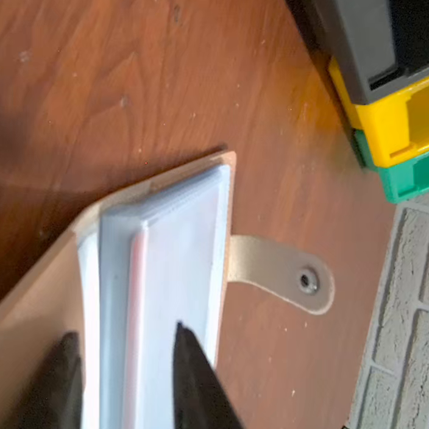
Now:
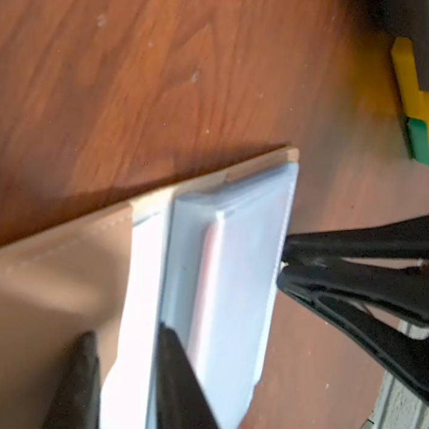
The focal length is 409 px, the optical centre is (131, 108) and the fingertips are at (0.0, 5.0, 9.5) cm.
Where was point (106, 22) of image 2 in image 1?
[29, 58]
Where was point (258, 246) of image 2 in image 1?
[188, 249]
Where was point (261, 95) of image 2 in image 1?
[193, 114]
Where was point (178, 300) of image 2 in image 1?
[113, 308]
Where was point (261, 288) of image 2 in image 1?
[197, 290]
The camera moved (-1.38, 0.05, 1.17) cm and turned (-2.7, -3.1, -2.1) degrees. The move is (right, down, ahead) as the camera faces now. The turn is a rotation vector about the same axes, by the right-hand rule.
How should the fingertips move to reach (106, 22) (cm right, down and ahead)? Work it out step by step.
Same point in image 1: (29, 58)
Lens distortion: small
With the camera's turn undone = (29, 58) rotated by (2.7, 3.1, 2.1) degrees = (54, 36)
Disparity in x = 54 − 106 = -52 px
Pixels from centre = 54 − 131 = -77 px
Depth = (focal length × move right − pixels from centre × move ahead) ÷ disparity = (409 × (-1.38) − (-77) × 1.17) ÷ (-52) = (-564.42 − (-90.09)) ÷ (-52) = -474.33 ÷ (-52) = 9.1 cm
Right of the camera = (x − centre x) × depth ÷ focal length = (106 − 131) × 9.1 ÷ 409 = -0.6 cm
Down from the camera = (y − centre y) × depth ÷ focal length = (22 − 108) × 9.1 ÷ 409 = -1.9 cm
Offset = (right, down, depth) − fingertips = (-0.6, -1.9, 9.1) − (0.0, 5.0, 9.5) = (-0.6, -6.9, -0.4) cm
Would closing now pinch that exact spot? no
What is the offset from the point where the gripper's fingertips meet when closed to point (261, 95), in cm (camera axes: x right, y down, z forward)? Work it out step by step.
Same point in image 1: (193, 114)
Lens distortion: small
With the camera's turn undone = (193, 114) rotated by (2.7, 3.1, 2.1) degrees = (216, 97)
Disparity in x = 216 − 261 = -45 px
Pixels from centre = 216 − 131 = 85 px
Depth = (focal length × move right − pixels from centre × move ahead) ÷ disparity = (409 × (-1.38) − 85 × 1.17) ÷ (-45) = (-564.42 − 99.45) ÷ (-45) = -663.87 ÷ (-45) = 14.8 cm
Right of the camera = (x − centre x) × depth ÷ focal length = (261 − 131) × 14.8 ÷ 409 = 4.7 cm
Down from the camera = (y − centre y) × depth ÷ focal length = (95 − 108) × 14.8 ÷ 409 = -0.5 cm
Offset = (right, down, depth) − fingertips = (4.7, -0.5, 14.8) − (0.0, 5.0, 9.5) = (4.7, -5.5, 5.3) cm
Would closing now pinch that exact spot? no
